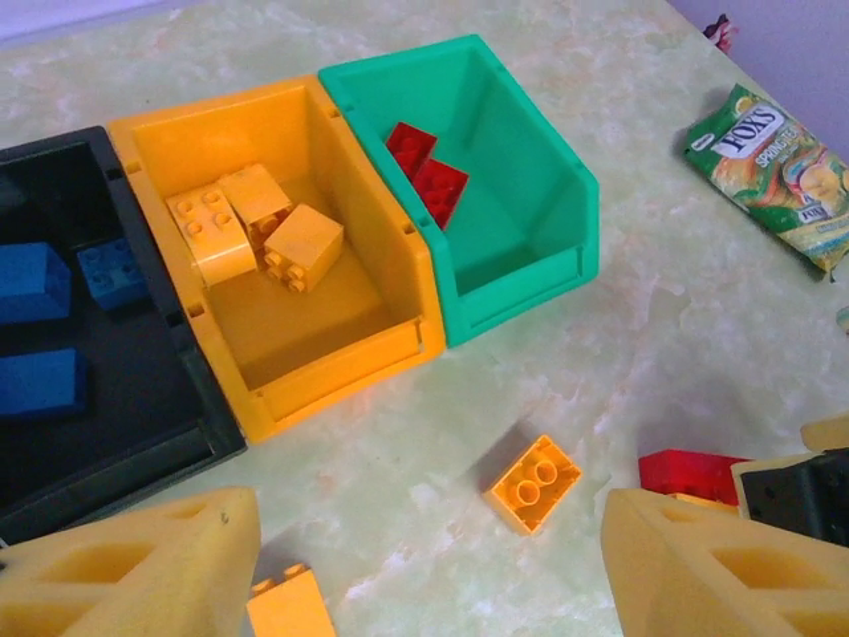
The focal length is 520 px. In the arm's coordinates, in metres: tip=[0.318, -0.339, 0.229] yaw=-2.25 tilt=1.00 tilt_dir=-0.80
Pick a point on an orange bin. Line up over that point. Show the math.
Orange bin: pixel (332, 358)
Spot straight below the gripper: (357, 551)
Offset right in the image ≈ -0.024 m
Offset up in the image ≈ 0.090 m
Image right, in the arm's axes = (cos(yaw), sin(yaw)) = (cos(-2.25), sin(-2.25)) = (-0.628, -0.778)
Image up, in the arm's axes = (-sin(yaw), cos(yaw)) = (0.778, -0.628)
Move = offset right × image right + offset up × image up = -0.024 × (-0.628, -0.778) + 0.090 × (0.778, -0.628) = (0.085, -0.038) m
New position = tip + move = (0.318, -0.339) + (0.085, -0.038) = (0.403, -0.377) m
Distance to move = √(0.085² + (-0.038)²) = 0.093 m
Lined up before moving (within 0.02 m)? 0.093 ≥ 0.02, so no
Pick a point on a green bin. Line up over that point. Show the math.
Green bin: pixel (531, 266)
Spot straight below the gripper: (357, 551)
Offset right in the image ≈ 0.092 m
Offset up in the image ≈ 0.162 m
Image right, in the arm's axes = (cos(yaw), sin(yaw)) = (cos(-2.25), sin(-2.25)) = (-0.628, -0.778)
Image up, in the arm's axes = (-sin(yaw), cos(yaw)) = (0.778, -0.628)
Move = offset right × image right + offset up × image up = 0.092 × (-0.628, -0.778) + 0.162 × (0.778, -0.628) = (0.068, -0.173) m
New position = tip + move = (0.318, -0.339) + (0.068, -0.173) = (0.386, -0.512) m
Distance to move = √(0.068² + (-0.173)²) = 0.186 m
Lined up before moving (within 0.02 m)? 0.186 ≥ 0.02, so no
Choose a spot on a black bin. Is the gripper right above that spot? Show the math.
Black bin: pixel (120, 438)
Spot straight below the gripper: (357, 551)
Offset right in the image ≈ -0.133 m
Offset up in the image ≈ 0.052 m
Image right, in the arm's axes = (cos(yaw), sin(yaw)) = (cos(-2.25), sin(-2.25)) = (-0.628, -0.778)
Image up, in the arm's axes = (-sin(yaw), cos(yaw)) = (0.778, -0.628)
Move = offset right × image right + offset up × image up = -0.133 × (-0.628, -0.778) + 0.052 × (0.778, -0.628) = (0.124, 0.071) m
New position = tip + move = (0.318, -0.339) + (0.124, 0.071) = (0.442, -0.268) m
Distance to move = √(0.124² + 0.071²) = 0.143 m
Lined up (within 0.02 m)? 0.143 ≥ 0.02, so no
